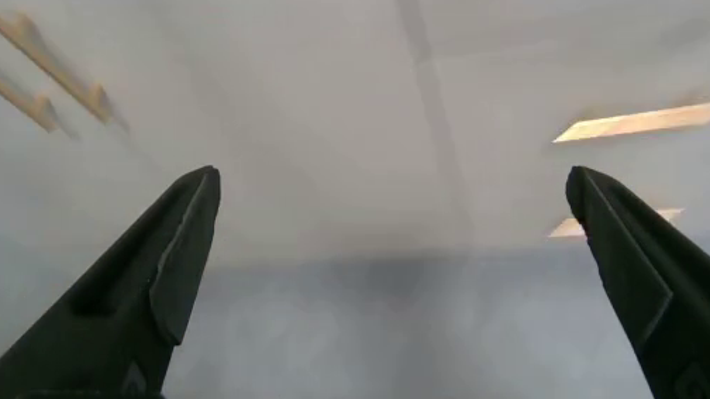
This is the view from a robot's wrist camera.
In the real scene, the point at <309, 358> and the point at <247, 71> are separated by 24.6 inches, point to point.
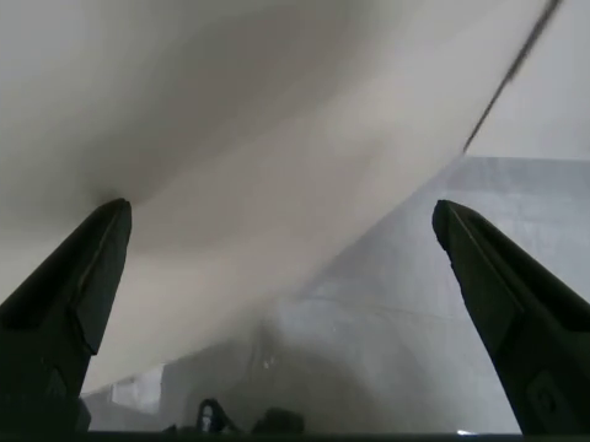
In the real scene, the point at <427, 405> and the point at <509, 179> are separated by 13.9 inches, point to point.
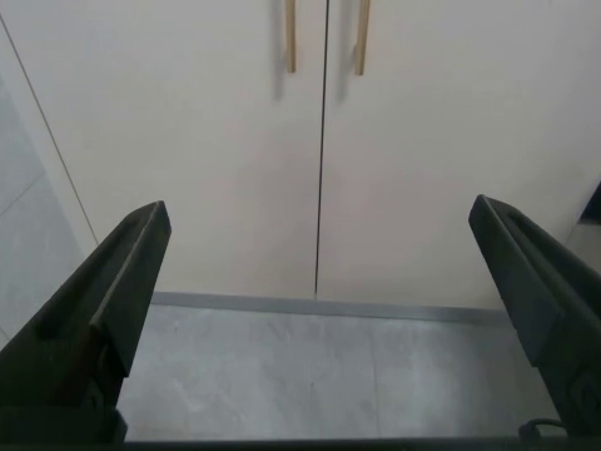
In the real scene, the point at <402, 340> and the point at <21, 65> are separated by 31.6 inches, point to point.
